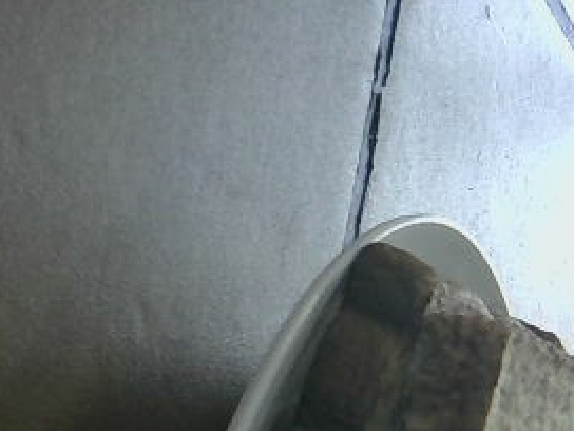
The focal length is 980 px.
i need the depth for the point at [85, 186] Approx. 0.177 meters
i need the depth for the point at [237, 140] Approx. 0.222 meters
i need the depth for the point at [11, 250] Approx. 0.162 meters
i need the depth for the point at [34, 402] Approx. 0.170 meters
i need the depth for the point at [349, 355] Approx. 0.196 meters
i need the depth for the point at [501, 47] Approx. 0.382 meters
